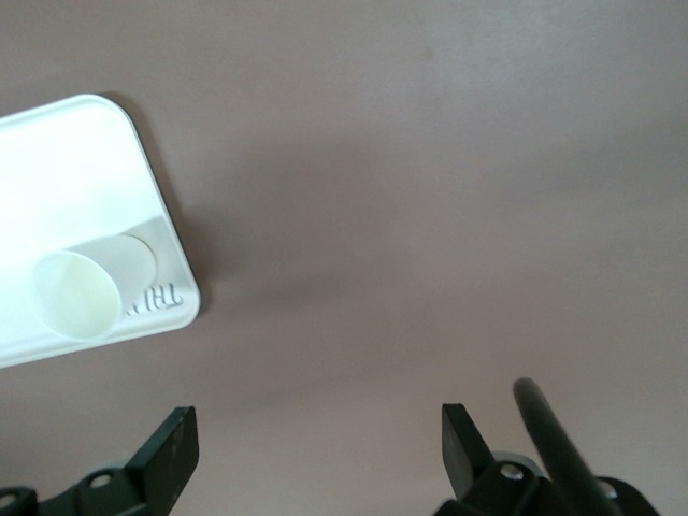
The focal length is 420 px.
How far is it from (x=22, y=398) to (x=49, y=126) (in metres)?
0.30

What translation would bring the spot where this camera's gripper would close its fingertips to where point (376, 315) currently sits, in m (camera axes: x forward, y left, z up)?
(0.240, -0.040, 0.006)

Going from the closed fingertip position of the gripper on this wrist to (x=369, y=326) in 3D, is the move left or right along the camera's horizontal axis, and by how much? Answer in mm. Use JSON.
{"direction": "right", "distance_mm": 33}

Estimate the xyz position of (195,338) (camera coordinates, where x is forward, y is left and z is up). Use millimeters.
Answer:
(420, 153, -79)

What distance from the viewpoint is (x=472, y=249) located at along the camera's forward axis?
37.9 cm

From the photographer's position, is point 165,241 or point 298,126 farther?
point 165,241

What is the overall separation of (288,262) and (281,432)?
7.87 inches

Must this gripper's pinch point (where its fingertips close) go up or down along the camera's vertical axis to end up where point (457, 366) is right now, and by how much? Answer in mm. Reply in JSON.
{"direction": "down", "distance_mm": 48}

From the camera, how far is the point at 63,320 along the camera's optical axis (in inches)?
13.25

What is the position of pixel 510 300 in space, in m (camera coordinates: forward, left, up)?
(0.394, -0.155, -0.039)

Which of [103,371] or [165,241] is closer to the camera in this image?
[165,241]

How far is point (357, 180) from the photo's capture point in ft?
1.19

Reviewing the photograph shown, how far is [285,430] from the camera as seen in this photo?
0.46 metres

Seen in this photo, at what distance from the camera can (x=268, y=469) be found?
18.67 inches

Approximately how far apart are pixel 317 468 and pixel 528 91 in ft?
1.43

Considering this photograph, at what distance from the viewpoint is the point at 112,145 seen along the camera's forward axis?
0.36 meters

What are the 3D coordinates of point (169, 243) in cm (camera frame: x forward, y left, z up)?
(38.5, 16.5, 1.5)

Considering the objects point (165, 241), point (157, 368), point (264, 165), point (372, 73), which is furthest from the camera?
point (157, 368)

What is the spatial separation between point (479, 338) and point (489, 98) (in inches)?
8.70

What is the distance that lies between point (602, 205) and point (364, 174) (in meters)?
0.21

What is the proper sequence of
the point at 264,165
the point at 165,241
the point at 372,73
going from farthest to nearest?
the point at 165,241
the point at 264,165
the point at 372,73

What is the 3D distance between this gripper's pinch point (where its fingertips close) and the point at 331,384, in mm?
277

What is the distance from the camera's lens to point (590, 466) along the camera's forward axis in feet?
1.50

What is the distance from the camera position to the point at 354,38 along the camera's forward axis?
32.6 cm

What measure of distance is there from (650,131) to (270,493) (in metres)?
0.53

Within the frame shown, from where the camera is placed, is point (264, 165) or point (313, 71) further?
point (264, 165)

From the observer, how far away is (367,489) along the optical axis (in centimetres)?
47.9
